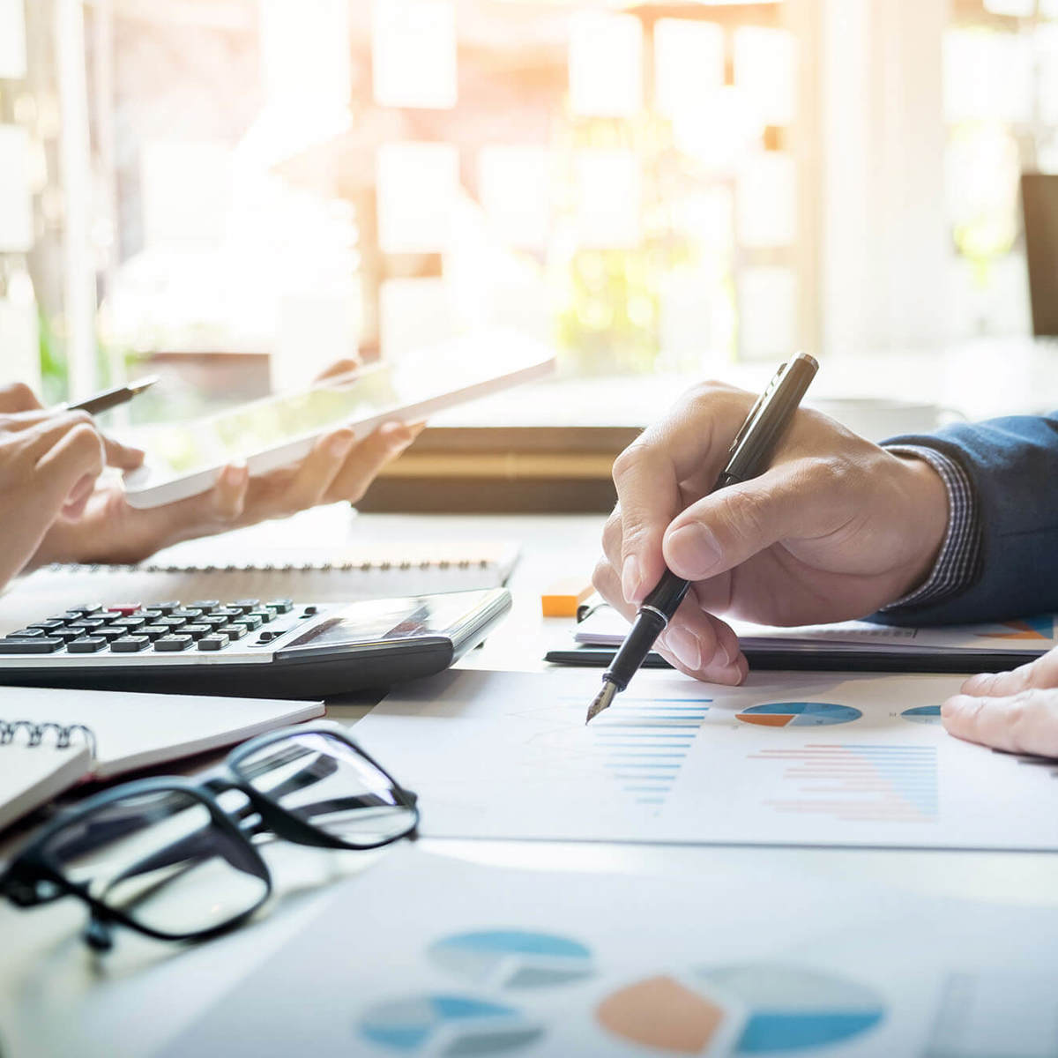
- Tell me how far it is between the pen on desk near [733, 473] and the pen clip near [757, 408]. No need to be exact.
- Around 0.03 m.
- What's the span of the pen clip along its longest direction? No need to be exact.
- Around 0.04 m.
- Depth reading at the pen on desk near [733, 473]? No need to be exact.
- Around 0.67 m.
